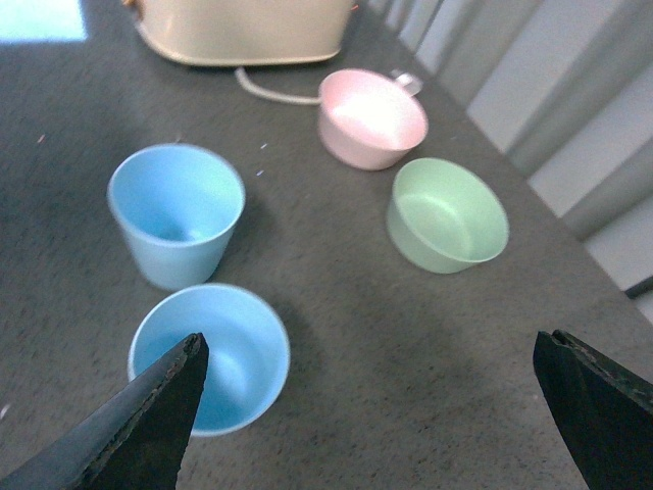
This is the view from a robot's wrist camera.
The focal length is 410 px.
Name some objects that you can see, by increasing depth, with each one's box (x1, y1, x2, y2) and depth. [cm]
- blue plastic cup: [128, 284, 290, 437], 27.1 cm
- blue plastic cup: [107, 144, 245, 291], 29.8 cm
- beige container: [123, 0, 354, 66], 40.0 cm
- green plastic cup: [387, 158, 509, 274], 43.0 cm
- pink plastic cup: [318, 69, 429, 170], 46.9 cm

